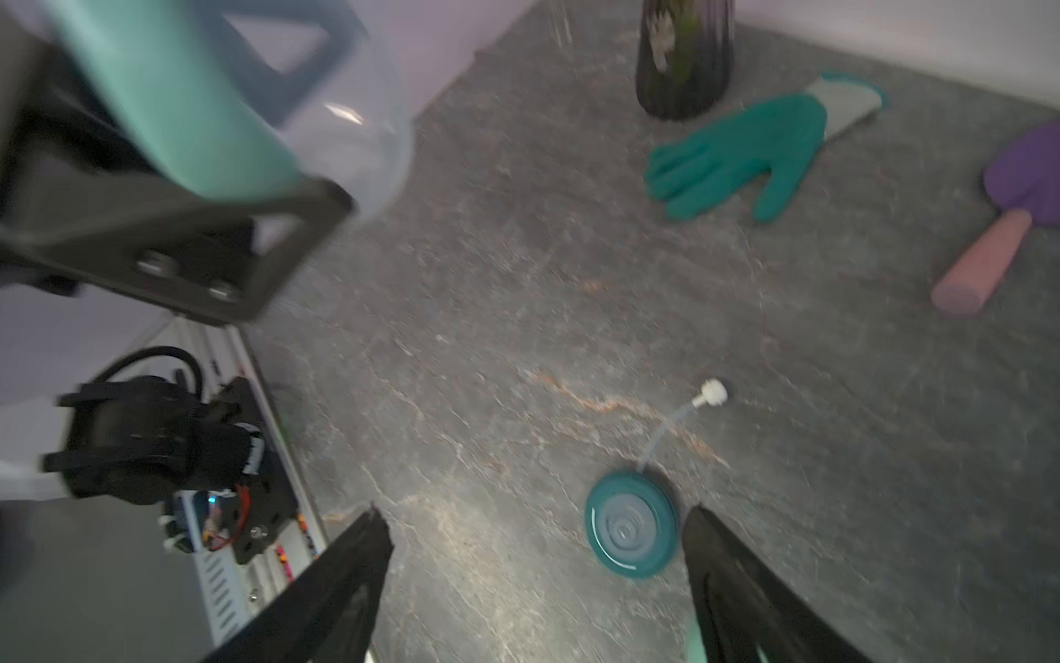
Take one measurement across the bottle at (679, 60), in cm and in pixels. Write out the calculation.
Real size ≈ 9.6 cm
Edge pixels: (637, 60), (732, 60)
Size in the image = 732 − 637 = 95 px
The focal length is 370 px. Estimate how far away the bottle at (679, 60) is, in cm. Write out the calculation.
Depth = focal length × real size / size in the image = 370 × 9.6 / 95 = 37.4 cm
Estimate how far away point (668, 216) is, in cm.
37.7
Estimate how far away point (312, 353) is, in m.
0.446
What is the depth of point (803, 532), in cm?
25.6
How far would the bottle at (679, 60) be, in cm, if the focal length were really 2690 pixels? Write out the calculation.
Depth = focal length × real size / size in the image = 2690 × 9.6 / 95 = 271.8 cm
